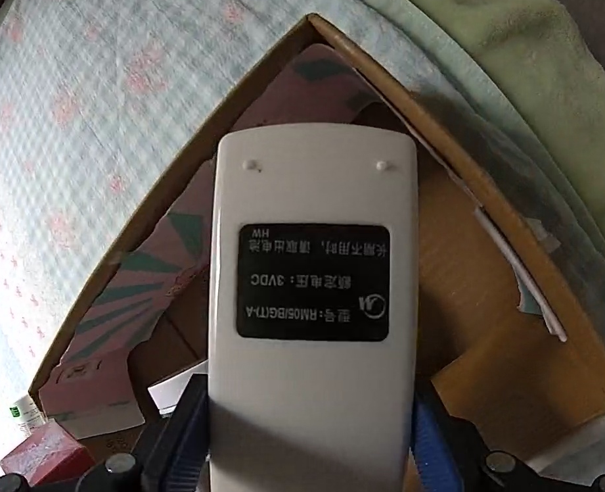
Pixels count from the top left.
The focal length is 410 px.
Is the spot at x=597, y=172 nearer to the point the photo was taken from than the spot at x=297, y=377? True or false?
False.

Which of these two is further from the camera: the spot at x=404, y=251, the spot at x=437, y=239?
The spot at x=437, y=239.

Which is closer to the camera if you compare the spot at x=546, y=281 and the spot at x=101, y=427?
The spot at x=546, y=281.

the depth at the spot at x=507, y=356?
160 mm.

